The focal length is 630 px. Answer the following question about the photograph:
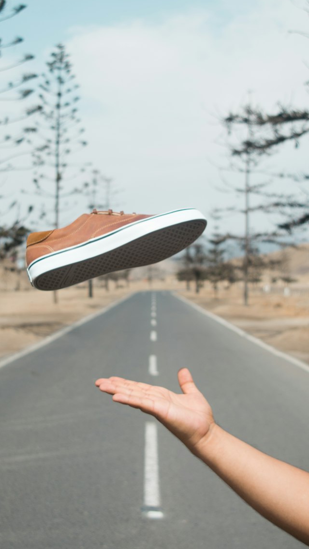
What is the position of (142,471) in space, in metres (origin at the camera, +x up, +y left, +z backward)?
(-1.85, 0.11, -6.11)

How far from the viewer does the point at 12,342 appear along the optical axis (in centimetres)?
1794

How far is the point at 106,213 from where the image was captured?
1.63 metres

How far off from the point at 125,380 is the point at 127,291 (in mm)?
76337

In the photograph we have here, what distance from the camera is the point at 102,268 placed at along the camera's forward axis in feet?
5.53

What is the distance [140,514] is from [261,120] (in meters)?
13.6

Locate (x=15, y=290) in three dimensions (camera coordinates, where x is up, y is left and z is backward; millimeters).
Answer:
(-1827, 16048, -73480)

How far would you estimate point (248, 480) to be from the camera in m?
1.40

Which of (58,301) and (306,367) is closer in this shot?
(306,367)

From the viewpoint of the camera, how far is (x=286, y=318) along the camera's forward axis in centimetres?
2819

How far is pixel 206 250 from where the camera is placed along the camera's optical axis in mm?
75718

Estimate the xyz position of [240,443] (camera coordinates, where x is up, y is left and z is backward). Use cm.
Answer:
(-38, -19, -144)

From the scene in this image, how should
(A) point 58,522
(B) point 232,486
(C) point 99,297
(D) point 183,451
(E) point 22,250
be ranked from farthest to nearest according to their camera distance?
(C) point 99,297
(E) point 22,250
(D) point 183,451
(A) point 58,522
(B) point 232,486

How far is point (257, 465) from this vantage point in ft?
4.62

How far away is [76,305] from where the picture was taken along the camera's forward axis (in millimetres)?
40500

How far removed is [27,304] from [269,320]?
19.3 meters

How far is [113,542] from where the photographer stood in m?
4.46

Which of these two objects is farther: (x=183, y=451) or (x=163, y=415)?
(x=183, y=451)

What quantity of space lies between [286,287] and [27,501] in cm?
5329

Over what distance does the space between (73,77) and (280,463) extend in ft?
110

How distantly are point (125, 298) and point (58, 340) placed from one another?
3544 centimetres

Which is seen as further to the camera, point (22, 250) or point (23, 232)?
point (22, 250)

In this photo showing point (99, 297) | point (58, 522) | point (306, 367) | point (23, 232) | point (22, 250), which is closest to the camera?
point (58, 522)
